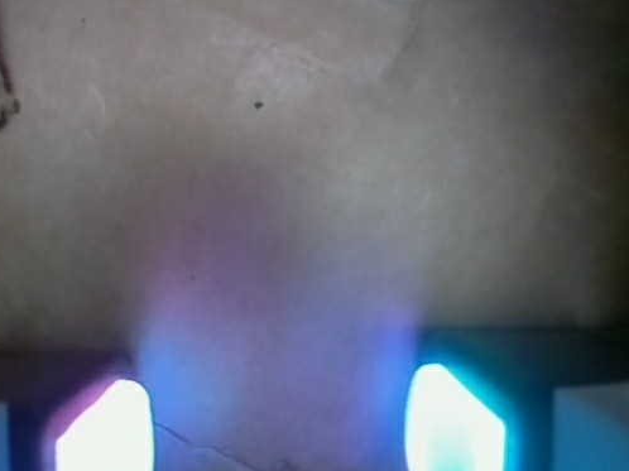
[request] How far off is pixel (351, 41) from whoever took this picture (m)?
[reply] Approx. 0.041 metres
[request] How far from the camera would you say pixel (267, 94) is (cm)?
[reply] Approx. 4.0 centimetres
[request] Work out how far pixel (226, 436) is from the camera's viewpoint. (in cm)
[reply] Approx. 4.1 centimetres
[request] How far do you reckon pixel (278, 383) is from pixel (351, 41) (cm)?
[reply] Approx. 3.5 centimetres
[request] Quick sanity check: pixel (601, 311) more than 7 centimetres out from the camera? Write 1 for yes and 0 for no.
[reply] 0
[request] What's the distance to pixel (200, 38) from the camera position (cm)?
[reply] Approx. 3.9 centimetres
